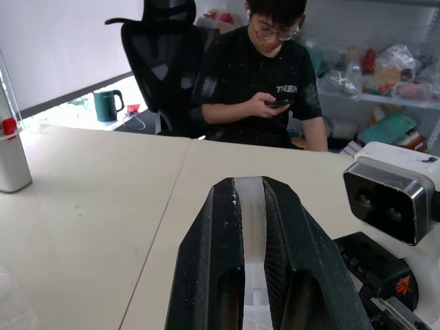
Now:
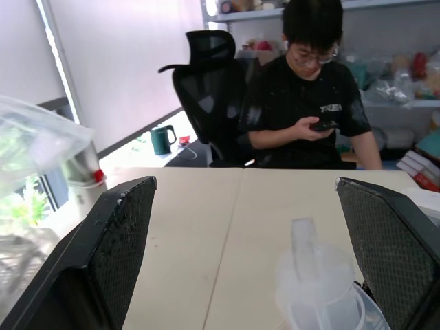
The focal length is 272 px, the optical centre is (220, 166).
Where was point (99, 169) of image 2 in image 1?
[10, 118]
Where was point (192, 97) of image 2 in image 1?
[142, 59]
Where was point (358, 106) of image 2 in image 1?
[312, 90]
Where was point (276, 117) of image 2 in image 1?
[231, 92]
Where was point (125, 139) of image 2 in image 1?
[60, 98]
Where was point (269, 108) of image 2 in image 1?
[225, 81]
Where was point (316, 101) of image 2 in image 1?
[273, 79]
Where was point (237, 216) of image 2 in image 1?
[180, 187]
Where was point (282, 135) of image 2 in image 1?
[236, 111]
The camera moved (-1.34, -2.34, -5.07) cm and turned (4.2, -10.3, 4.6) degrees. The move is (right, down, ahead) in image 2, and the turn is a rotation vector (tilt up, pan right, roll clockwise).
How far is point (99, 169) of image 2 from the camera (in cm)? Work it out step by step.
In image 1: (10, 118)
Lens distortion: small
With the camera's turn undone = (10, 118) rotated by (-4.2, 10.3, -4.6) degrees = (78, 156)
Disparity in x = 78 - 99 = -21 px
Pixels from centre = 78 - 220 = -142 px
Depth = (focal length × move right - pixels from centre × move ahead) / disparity = (272 × (-1.34) - (-142) × (-5.07)) / (-21) = (-364.48 - 719.94) / (-21) = -1084.42 / (-21) = 51.6 cm
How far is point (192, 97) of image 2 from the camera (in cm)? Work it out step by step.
In image 1: (142, 59)
Lens distortion: small
With the camera's turn undone = (142, 59) rotated by (-4.2, 10.3, -4.6) degrees = (187, 89)
Disparity in y = 89 - 97 = -8 px, too small to triangulate
Estimated depth ≈ 112.6 cm
